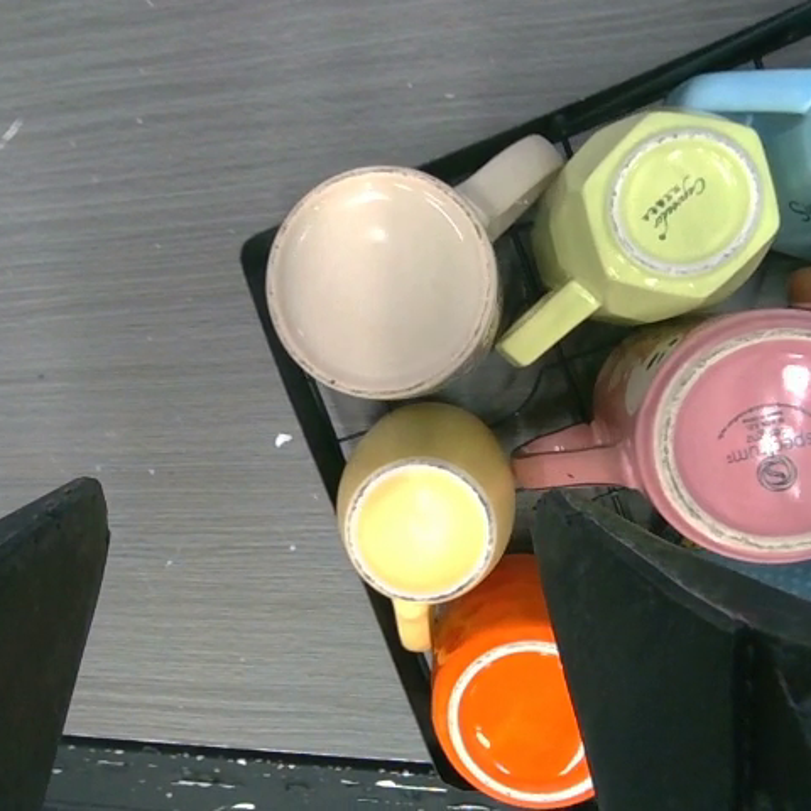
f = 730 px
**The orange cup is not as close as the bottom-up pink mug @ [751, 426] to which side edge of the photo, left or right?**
right

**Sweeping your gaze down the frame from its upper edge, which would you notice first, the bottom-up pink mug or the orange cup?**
the bottom-up pink mug

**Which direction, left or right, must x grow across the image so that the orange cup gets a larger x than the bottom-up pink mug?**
left

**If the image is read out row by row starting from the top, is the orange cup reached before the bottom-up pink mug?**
no

